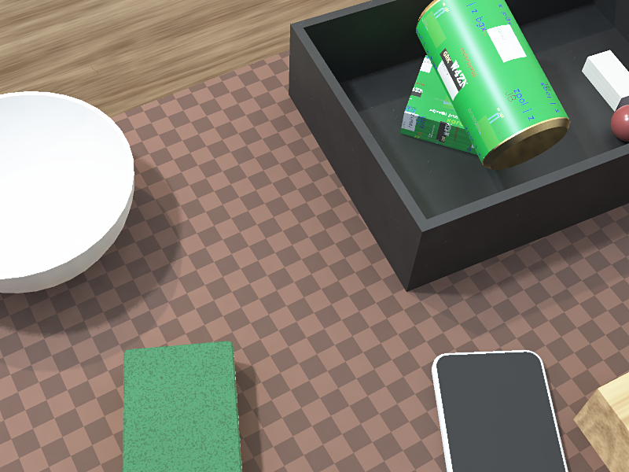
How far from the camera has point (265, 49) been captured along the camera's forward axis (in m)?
1.255

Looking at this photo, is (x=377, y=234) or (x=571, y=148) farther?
(x=571, y=148)

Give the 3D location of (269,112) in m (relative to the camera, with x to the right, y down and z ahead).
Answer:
(-0.036, -0.098, 0.679)

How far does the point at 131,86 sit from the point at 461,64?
0.683 m

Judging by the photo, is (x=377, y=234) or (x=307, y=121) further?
(x=307, y=121)

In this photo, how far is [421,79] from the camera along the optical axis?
665mm

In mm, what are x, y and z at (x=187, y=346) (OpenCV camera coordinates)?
(-79, 69, 531)

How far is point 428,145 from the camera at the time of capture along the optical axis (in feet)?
2.173

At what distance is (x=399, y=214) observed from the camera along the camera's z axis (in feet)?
1.825

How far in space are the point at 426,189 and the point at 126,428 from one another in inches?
11.01

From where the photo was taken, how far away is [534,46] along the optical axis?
2.389ft

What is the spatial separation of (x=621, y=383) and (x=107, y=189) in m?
0.365

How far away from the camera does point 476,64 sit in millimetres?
585

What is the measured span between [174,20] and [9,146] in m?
0.552

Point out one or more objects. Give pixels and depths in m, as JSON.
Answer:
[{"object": "can", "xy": [492, 80], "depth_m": 0.579}, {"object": "block", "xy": [608, 78], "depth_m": 0.688}]

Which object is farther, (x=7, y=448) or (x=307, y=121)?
(x=307, y=121)

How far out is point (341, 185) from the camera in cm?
64.2

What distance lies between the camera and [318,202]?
24.88 inches
